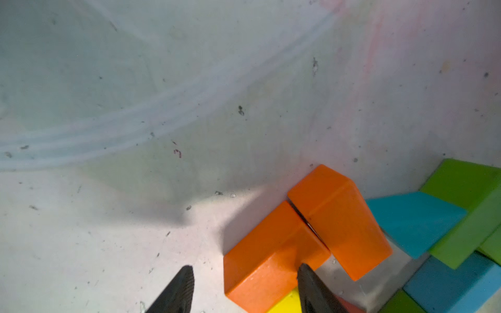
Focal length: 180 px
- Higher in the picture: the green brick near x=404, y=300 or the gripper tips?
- The gripper tips.
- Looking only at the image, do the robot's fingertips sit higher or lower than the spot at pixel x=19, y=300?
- Higher.
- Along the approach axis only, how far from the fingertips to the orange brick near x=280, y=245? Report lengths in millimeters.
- Approximately 6 millimeters.
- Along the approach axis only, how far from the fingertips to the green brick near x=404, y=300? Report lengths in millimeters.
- Approximately 26 millimeters.
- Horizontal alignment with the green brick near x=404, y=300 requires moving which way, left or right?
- Right.
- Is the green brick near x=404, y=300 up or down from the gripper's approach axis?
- Down.
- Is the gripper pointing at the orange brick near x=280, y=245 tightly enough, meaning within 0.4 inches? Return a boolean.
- False
